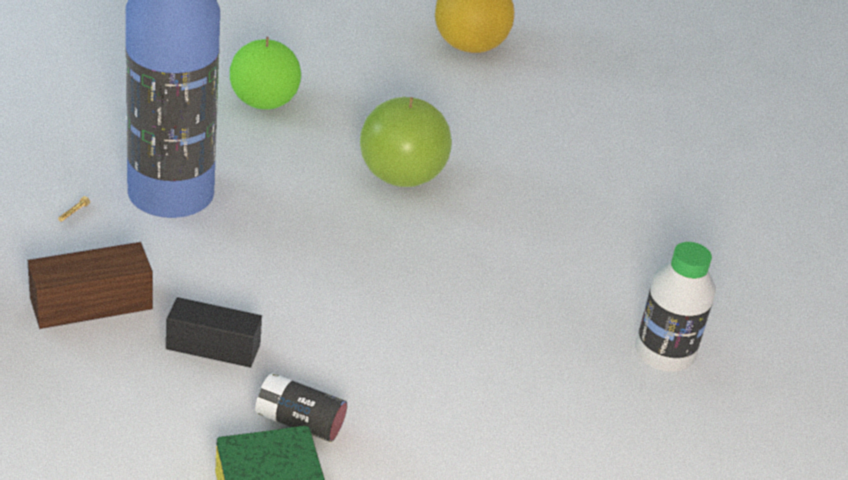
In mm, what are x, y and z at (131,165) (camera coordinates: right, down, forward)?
(-250, -64, 1340)

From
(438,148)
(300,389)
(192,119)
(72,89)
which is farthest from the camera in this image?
(72,89)

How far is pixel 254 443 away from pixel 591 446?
0.864ft

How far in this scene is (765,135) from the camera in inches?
61.29

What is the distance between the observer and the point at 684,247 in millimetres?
1234

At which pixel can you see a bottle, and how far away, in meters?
(677,309), 1.234 meters

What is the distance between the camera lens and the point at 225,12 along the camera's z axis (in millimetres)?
1622

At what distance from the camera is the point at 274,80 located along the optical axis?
57.30 inches

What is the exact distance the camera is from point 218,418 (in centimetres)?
118.0

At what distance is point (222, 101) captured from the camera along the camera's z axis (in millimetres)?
1498

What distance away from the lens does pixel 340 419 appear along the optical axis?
1.172 metres

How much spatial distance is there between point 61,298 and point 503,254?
15.05 inches

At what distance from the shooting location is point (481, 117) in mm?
1526

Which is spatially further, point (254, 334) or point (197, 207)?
point (197, 207)

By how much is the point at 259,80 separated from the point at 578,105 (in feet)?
1.065

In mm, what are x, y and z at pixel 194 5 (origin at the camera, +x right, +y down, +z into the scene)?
(-181, -185, 1239)

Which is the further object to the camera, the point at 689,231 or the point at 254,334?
the point at 689,231

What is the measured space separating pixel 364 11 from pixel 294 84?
0.213 meters

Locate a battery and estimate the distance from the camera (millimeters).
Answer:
(301, 407), 1159 millimeters
